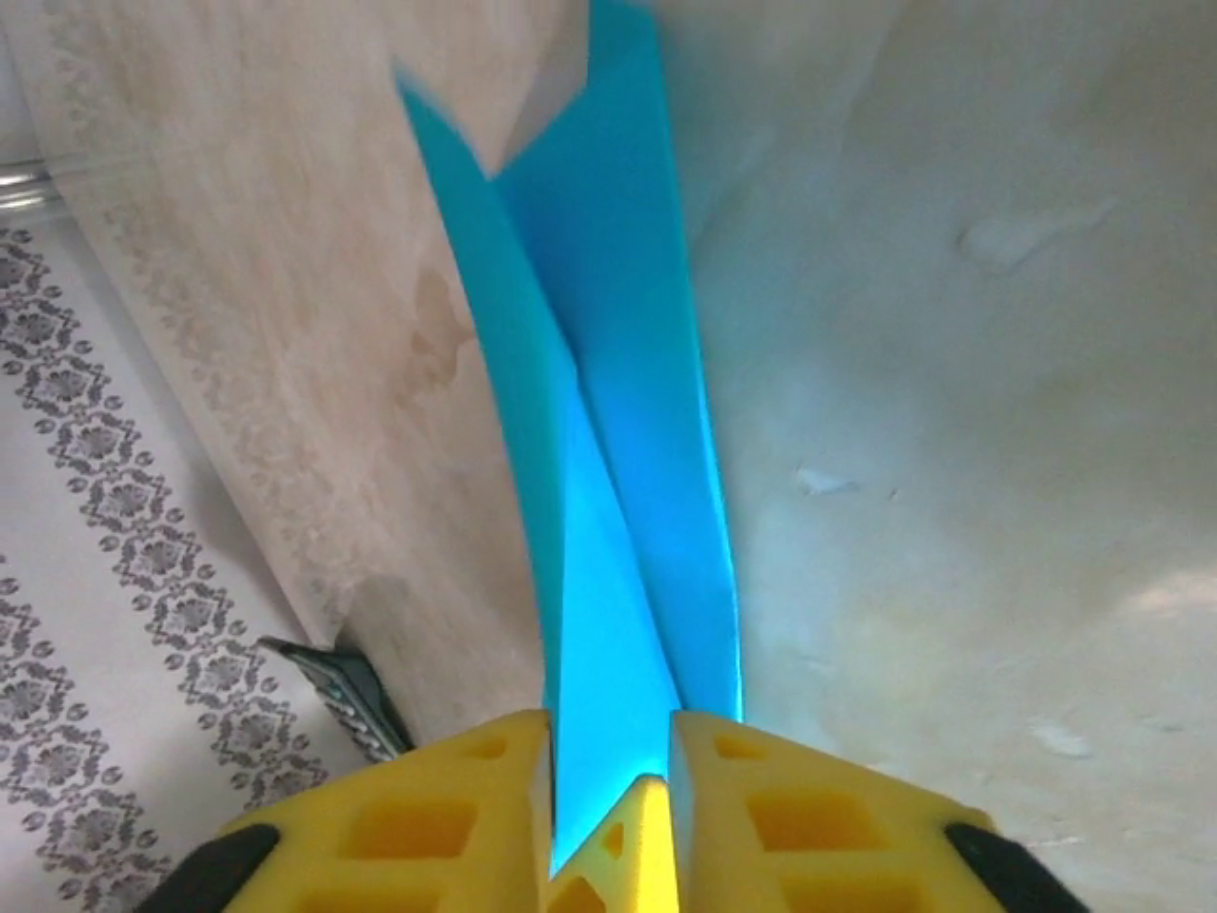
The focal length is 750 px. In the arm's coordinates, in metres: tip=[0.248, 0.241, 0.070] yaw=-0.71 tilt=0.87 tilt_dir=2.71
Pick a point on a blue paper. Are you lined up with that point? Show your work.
Blue paper: at (567, 248)
Going straight down, the gripper lands at: (885, 527)
Error right in the image ≈ -0.073 m
Error up in the image ≈ 0.028 m
Image right, in the arm's axes = (cos(yaw), sin(yaw)) = (cos(-0.71), sin(-0.71)) = (0.758, -0.652)
Image up, in the arm's axes = (-sin(yaw), cos(yaw)) = (0.652, 0.758)
Move = error right × image right + error up × image up = -0.073 × (0.758, -0.652) + 0.028 × (0.652, 0.758) = (-0.037, 0.069) m
New position = tip + move = (0.248, 0.241) + (-0.037, 0.069) = (0.211, 0.310) m
Distance to move = √((-0.037)² + 0.069²) = 0.078 m
Lined up (within 0.02 m)? 0.078 ≥ 0.02, so no
